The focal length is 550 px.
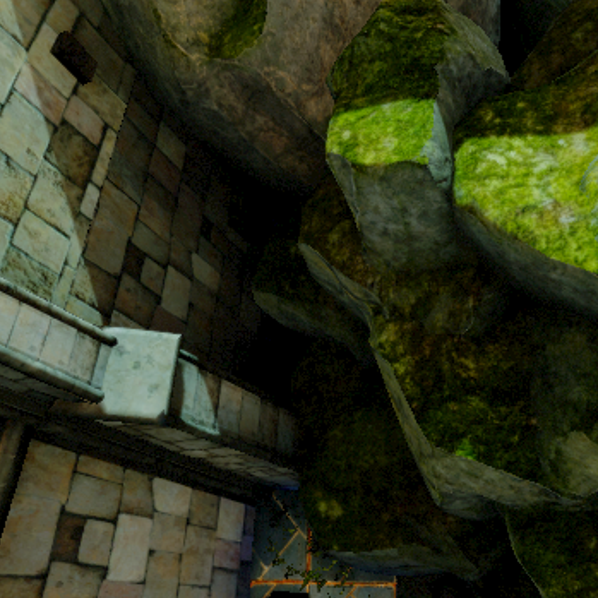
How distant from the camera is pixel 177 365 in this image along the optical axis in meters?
5.20

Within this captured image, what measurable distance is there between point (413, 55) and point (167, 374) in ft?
11.6

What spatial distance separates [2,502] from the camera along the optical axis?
15.5 ft

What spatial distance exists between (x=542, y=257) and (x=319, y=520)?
4.09m

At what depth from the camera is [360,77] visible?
15.0 feet

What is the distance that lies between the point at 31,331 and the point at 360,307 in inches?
121

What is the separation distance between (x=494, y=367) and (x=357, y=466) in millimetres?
2301

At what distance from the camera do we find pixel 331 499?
6407mm

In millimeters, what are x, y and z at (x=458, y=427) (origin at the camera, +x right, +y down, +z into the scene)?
(1334, 1043, 4732)

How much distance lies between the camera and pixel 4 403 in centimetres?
462

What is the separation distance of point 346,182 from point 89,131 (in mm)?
3566

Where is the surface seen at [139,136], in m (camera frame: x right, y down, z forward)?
(-2.12, -2.20, 7.11)

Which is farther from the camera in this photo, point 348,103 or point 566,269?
point 348,103

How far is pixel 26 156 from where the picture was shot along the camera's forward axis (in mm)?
5451

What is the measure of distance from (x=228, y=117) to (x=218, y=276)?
3.08 m

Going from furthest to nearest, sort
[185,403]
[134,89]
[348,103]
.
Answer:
[134,89]
[185,403]
[348,103]

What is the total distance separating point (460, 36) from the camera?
4.47 meters

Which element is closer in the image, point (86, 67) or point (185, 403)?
point (185, 403)

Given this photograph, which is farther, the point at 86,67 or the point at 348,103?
the point at 86,67

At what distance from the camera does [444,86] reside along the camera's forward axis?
14.4 ft

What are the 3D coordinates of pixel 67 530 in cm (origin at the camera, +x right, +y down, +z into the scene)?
(-213, 209, 533)

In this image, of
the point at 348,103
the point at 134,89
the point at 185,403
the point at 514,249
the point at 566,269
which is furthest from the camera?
the point at 134,89

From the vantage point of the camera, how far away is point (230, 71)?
528 centimetres
